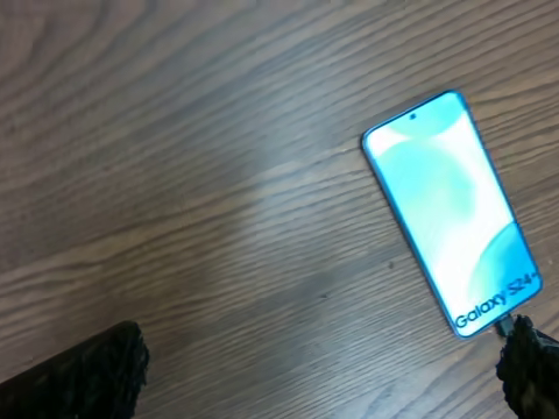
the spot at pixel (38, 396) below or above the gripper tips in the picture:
Below
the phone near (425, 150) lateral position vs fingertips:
Right by 0.061 meters
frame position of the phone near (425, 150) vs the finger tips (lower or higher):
Higher
